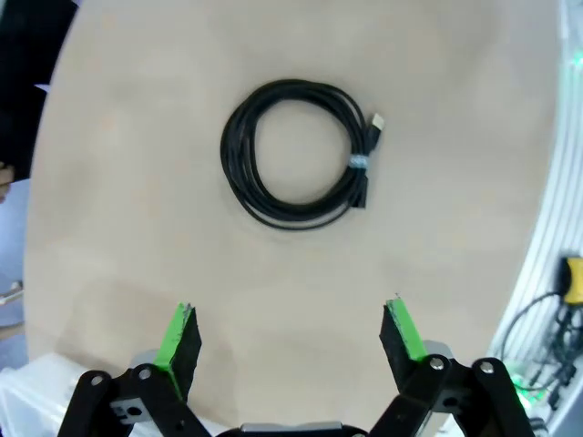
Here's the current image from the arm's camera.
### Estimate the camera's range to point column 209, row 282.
about 0.328m

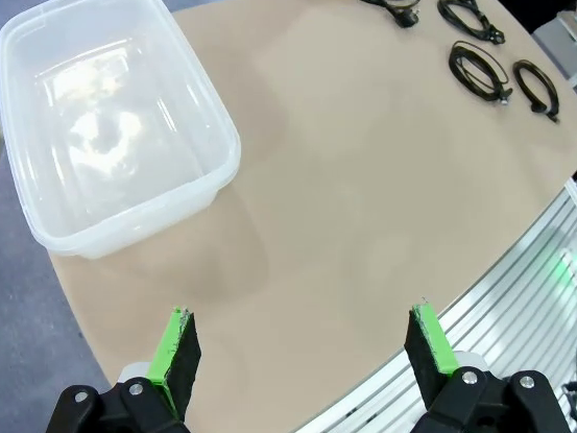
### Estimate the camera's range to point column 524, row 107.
about 0.674m

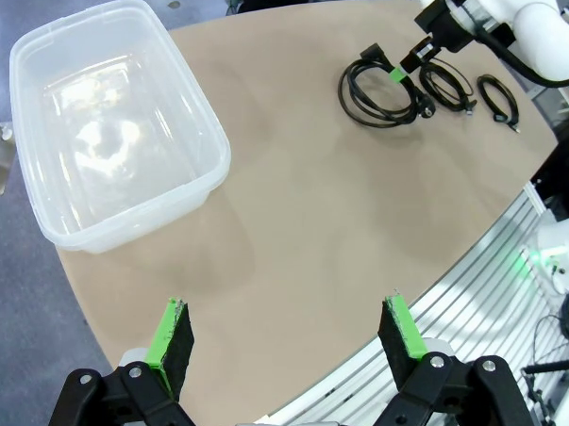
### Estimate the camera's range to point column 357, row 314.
about 0.432m

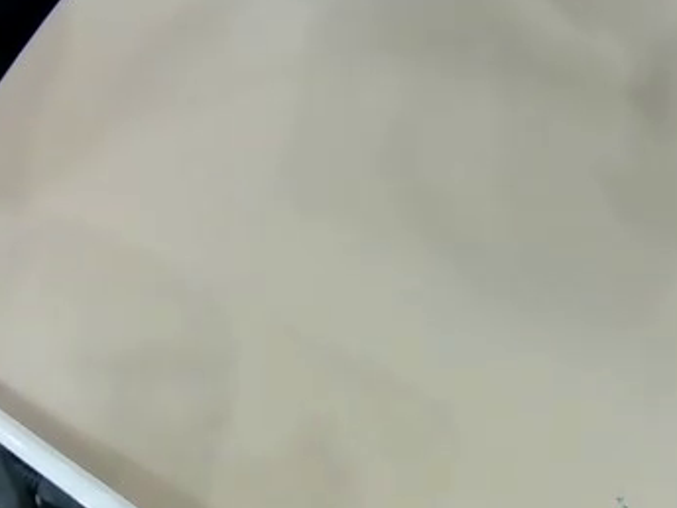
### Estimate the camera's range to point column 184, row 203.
about 0.468m

